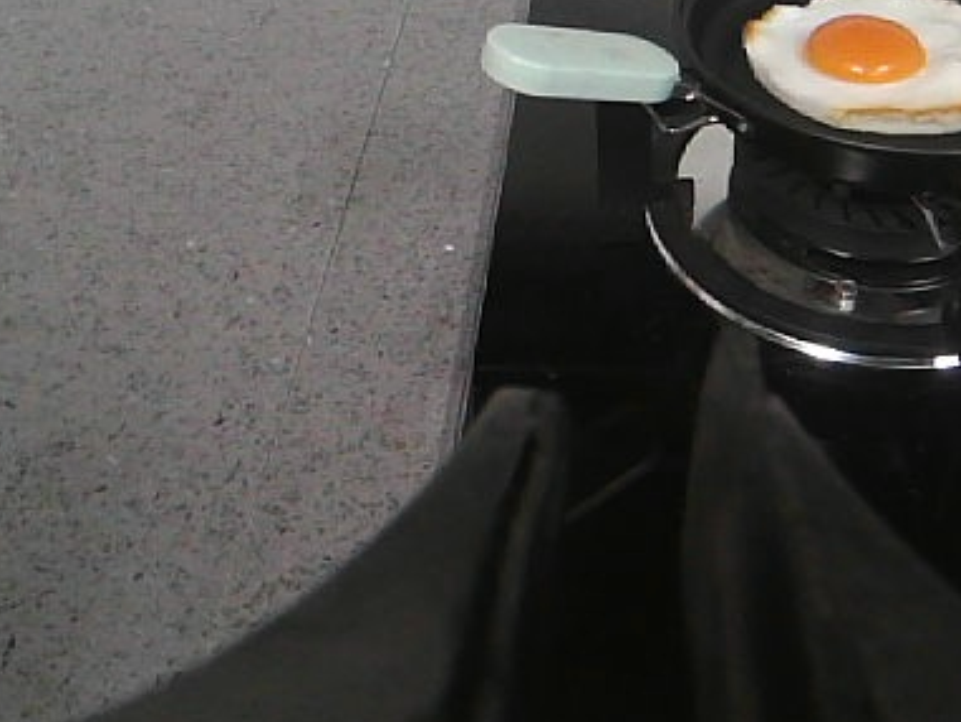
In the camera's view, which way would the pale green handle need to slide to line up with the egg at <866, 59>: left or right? right
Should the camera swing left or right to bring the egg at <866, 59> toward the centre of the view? right
